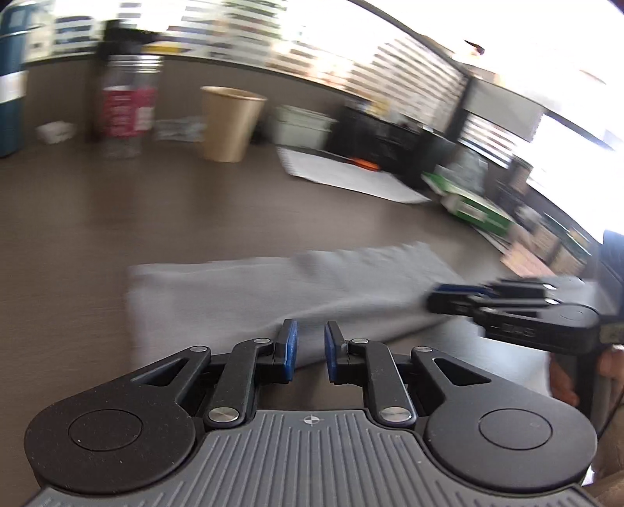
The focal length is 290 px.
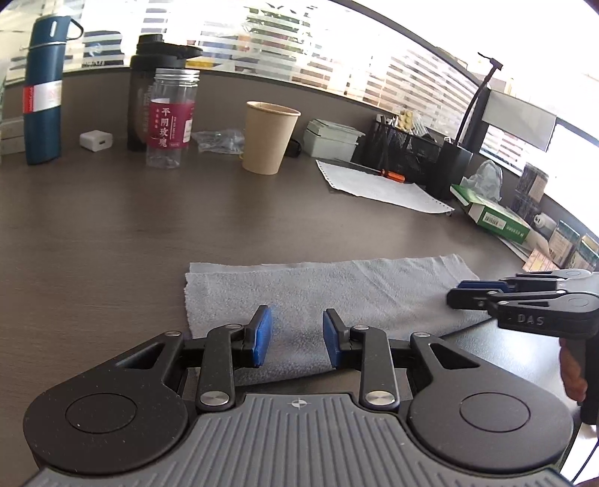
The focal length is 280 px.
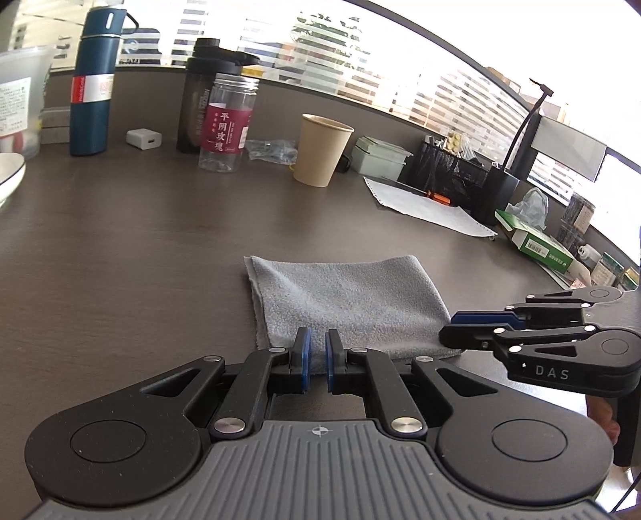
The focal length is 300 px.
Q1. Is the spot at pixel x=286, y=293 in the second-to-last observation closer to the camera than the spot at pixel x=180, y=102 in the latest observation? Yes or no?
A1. yes

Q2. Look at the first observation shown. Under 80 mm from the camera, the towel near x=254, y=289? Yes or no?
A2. no

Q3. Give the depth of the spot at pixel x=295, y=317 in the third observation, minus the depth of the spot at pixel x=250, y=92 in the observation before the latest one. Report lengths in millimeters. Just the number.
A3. -274

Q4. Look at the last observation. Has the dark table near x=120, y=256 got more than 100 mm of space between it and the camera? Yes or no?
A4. yes

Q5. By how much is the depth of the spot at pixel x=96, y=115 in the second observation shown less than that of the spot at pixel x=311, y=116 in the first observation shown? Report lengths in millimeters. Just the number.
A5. 143

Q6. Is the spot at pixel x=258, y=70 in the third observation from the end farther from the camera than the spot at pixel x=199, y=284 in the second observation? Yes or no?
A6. yes

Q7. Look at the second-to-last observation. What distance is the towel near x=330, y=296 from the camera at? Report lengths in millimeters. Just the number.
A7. 208

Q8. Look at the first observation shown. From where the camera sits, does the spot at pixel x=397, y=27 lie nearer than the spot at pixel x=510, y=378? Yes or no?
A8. no

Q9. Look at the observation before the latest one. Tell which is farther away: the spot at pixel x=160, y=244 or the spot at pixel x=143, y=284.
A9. spot at pixel x=160, y=244

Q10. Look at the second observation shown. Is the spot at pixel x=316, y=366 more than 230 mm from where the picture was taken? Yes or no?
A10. no

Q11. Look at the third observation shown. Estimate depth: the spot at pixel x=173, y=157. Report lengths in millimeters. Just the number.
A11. 386

